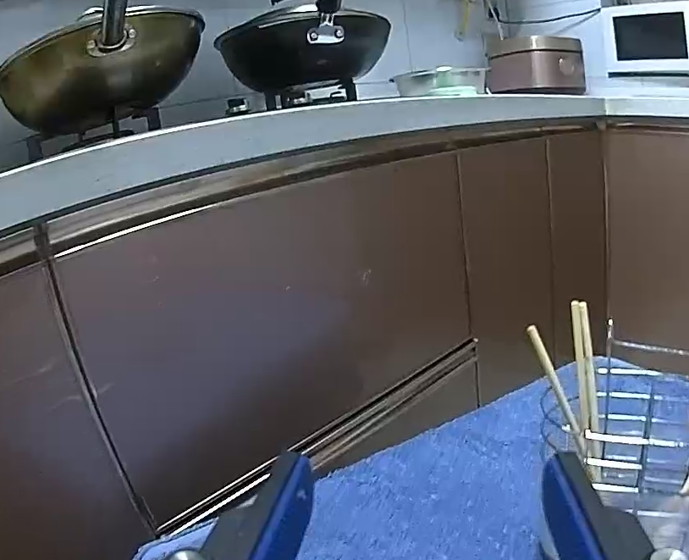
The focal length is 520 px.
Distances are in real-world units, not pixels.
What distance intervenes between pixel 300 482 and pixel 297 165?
48.2 centimetres

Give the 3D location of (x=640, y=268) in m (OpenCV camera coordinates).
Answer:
(0.723, -0.039, 1.130)

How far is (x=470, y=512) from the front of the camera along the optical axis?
396 millimetres

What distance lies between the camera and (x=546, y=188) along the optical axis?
93.8 centimetres

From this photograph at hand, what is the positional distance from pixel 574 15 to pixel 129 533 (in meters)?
1.89

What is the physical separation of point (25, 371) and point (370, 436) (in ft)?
1.49

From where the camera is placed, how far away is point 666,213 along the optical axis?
1039mm

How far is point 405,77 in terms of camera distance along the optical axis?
1241 mm

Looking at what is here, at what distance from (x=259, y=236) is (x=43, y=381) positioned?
26.3 centimetres

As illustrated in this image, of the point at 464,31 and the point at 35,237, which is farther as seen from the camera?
the point at 464,31

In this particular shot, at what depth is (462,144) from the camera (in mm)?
746

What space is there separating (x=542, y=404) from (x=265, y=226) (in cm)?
35.9

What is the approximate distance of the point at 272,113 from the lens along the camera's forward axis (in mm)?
521

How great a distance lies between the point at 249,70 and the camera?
2.827 ft

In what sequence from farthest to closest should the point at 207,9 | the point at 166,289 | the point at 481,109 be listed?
the point at 207,9 → the point at 481,109 → the point at 166,289

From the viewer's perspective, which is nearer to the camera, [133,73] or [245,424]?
[245,424]

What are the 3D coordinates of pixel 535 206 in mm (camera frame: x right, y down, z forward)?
(351, -142, 915)

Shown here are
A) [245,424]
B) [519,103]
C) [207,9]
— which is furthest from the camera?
[207,9]

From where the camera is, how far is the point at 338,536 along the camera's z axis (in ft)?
1.30

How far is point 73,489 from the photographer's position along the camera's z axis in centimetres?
41.9

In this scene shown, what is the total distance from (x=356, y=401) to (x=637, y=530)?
0.60m

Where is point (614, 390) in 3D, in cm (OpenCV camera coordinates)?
(30.5, 12.3, 52.1)

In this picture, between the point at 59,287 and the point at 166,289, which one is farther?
the point at 166,289
